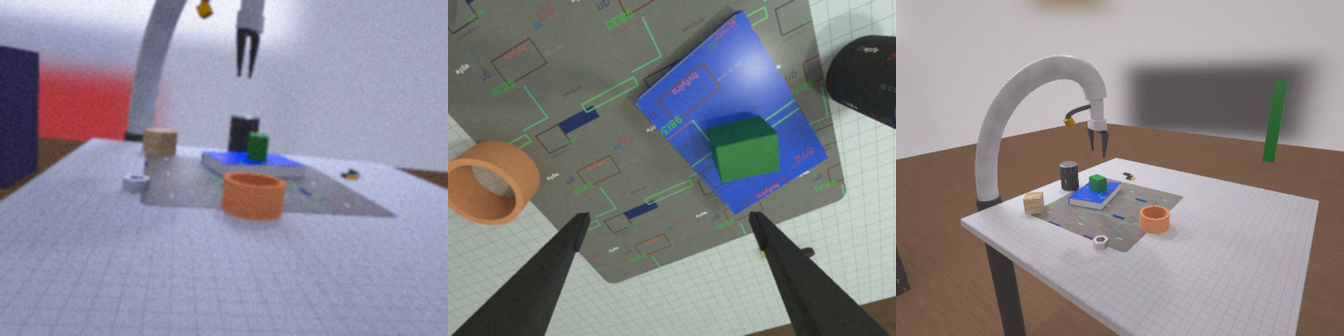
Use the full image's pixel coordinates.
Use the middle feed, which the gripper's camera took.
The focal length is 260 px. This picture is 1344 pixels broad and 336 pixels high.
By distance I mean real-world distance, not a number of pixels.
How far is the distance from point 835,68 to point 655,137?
0.688 feet

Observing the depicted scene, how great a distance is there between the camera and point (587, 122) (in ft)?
1.036

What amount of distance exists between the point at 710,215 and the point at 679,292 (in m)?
0.180

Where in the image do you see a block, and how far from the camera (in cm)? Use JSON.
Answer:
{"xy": [744, 148], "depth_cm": 24.9}

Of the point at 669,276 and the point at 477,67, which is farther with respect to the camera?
the point at 669,276

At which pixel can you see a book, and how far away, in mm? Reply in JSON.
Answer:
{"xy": [726, 96], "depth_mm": 279}

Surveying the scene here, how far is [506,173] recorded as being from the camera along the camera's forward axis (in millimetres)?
291

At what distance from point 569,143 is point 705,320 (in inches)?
16.83

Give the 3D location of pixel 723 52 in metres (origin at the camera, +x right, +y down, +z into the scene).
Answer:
(0.050, -0.112, 0.258)

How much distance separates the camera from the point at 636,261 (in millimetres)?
432

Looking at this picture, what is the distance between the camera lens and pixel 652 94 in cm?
27.5

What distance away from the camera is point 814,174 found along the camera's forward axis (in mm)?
362

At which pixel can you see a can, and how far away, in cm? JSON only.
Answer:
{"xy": [866, 77], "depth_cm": 23.7}

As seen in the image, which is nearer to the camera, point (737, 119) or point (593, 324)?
point (737, 119)

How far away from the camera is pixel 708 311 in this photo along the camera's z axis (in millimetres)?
504

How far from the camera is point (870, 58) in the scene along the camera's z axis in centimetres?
23.8

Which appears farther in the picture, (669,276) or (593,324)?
(593,324)

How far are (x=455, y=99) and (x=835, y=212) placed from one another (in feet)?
1.701

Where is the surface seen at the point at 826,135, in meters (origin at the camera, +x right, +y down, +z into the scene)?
(0.195, -0.041, 0.334)

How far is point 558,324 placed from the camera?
509mm
